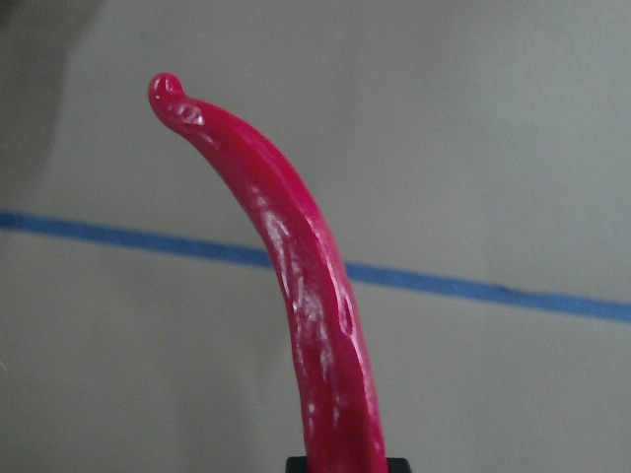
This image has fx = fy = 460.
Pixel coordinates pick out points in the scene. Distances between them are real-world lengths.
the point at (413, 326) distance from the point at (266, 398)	0.088 metres
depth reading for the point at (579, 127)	0.254 metres
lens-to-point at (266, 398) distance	0.245 metres
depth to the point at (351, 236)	0.251 metres
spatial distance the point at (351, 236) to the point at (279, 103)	0.084 metres
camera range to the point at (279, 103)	0.257 metres
